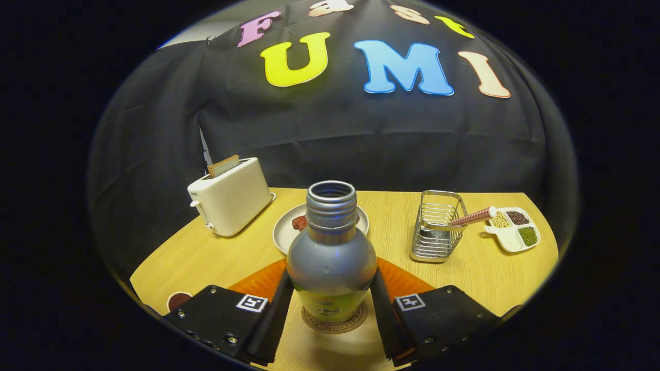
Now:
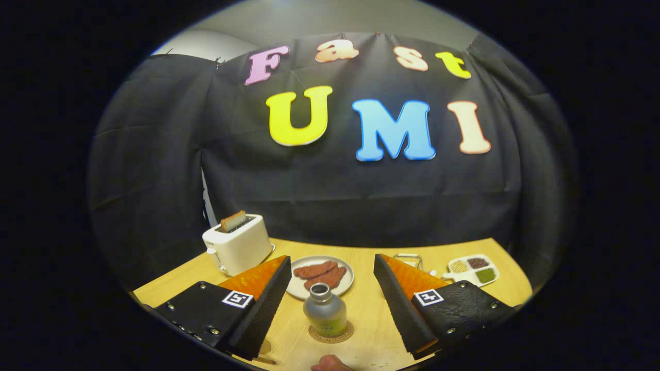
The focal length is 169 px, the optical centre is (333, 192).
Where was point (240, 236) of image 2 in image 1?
[227, 179]
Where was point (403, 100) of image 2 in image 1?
[410, 42]
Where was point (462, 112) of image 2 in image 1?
[475, 60]
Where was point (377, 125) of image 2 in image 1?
[385, 61]
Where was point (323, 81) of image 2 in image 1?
[319, 29]
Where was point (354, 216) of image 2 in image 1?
[367, 156]
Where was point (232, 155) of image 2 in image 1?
[229, 109]
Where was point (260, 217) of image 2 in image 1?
[254, 159]
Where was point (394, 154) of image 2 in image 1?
[407, 87]
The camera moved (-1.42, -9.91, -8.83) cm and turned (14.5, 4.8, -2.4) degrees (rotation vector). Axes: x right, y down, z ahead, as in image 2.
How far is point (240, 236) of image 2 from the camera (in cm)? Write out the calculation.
Match in image 1: (227, 179)
Lens distortion: too large to triangulate
Depth by eye ≈ 42.4 cm
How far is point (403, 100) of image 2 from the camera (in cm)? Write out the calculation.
Match in image 1: (410, 42)
Lens distortion: too large to triangulate
Depth by eye ≈ 54.9 cm
